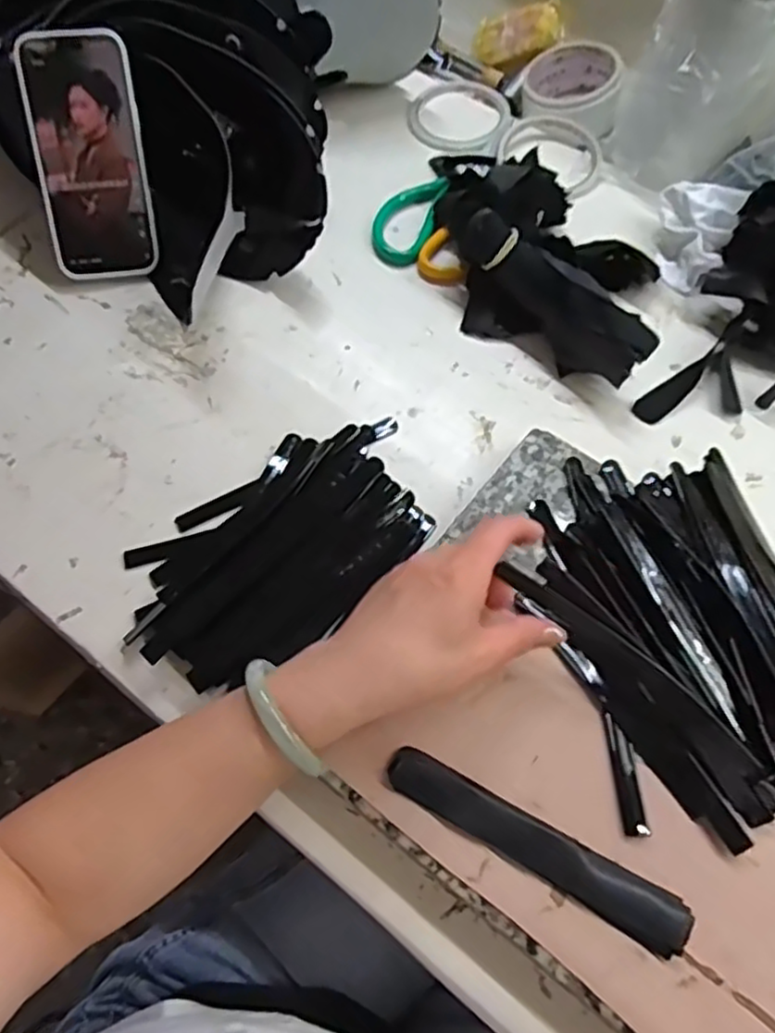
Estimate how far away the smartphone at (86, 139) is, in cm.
55.4
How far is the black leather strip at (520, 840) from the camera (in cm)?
38.0
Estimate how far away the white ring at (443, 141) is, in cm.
65.3
